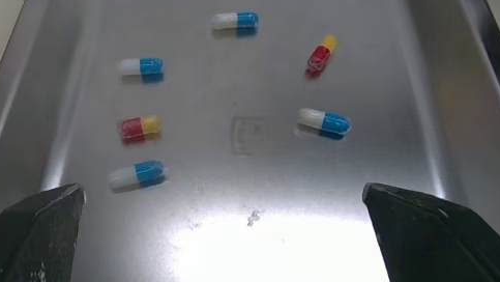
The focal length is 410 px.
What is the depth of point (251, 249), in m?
0.151
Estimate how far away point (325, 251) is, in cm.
14.9
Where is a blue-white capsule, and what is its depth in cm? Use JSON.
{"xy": [328, 121], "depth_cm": 17.2}
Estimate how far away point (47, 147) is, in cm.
17.7
